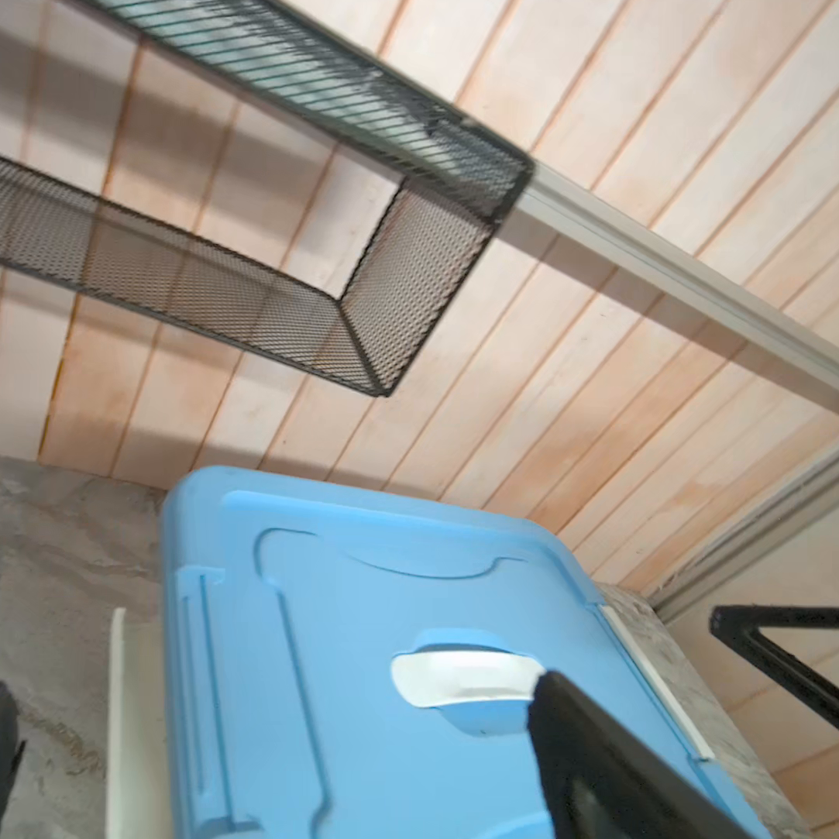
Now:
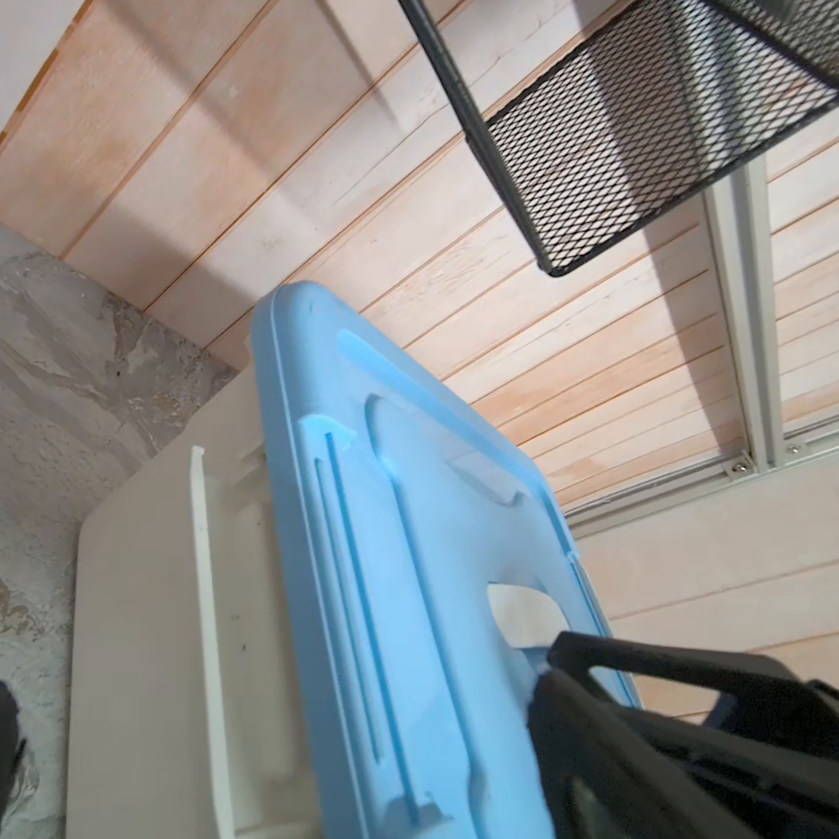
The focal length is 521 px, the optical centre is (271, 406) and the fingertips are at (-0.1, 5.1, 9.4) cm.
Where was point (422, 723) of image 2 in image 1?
[265, 770]
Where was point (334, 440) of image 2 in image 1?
[206, 579]
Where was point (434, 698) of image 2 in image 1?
[288, 752]
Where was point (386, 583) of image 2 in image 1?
[243, 675]
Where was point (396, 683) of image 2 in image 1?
[234, 742]
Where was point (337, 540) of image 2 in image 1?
[193, 652]
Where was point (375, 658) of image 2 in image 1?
[216, 727]
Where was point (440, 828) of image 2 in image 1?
[241, 833]
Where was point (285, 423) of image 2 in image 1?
[166, 577]
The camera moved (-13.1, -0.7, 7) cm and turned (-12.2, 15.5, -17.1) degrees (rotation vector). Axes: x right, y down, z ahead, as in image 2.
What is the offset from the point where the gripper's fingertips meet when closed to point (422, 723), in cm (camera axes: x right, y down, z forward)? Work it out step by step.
In image 1: (265, 770)
Lens distortion: small
Without the rotation = (265, 770) rotated by (12.2, -15.5, 17.1) degrees = (43, 606)
Disparity in x = 43 − 422 = -379 px
Pixels from centre = 43 − 271 = -228 px
Depth = (focal length × move right − pixels from centre × move ahead) / disparity = (521 × (-13.1) − (-228) × 7) / (-379) = (-6825.1 − (-1596)) / (-379) = -5229.1 / (-379) = 13.8 cm
Right of the camera ≈ 4.0 cm
Down from the camera ≈ 7.8 cm
From the fingertips = (right, down, depth) − fingertips = (4.0, 7.8, 13.8) − (-0.1, 5.1, 9.4) = (4.1, 2.7, 4.4) cm
Between the fingers? no
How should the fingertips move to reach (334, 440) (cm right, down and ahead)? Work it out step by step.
In image 1: (206, 579)
Lens distortion: small
Without the rotation = (206, 579) rotated by (12.2, -15.5, 17.1) degrees = (27, 424)
Disparity in x = 27 − 334 = -307 px
Pixels from centre = 27 − 271 = -244 px
Depth = (focal length × move right − pixels from centre × move ahead) / disparity = (521 × (-13.1) − (-244) × 7) / (-307) = (-6825.1 − (-1708)) / (-307) = -5117.1 / (-307) = 16.7 cm
Right of the camera = (x − centre x) × depth / focal length = (334 − 271) × 16.7 / 521 = 2.0 cm
Down from the camera = (y − centre y) × depth / focal length = (440 − 406) × 16.7 / 521 = 1.1 cm
From the fingertips = (right, down, depth) − fingertips = (2.0, 1.1, 16.7) − (-0.1, 5.1, 9.4) = (2.1, -4.0, 7.3) cm
Between the fingers? no
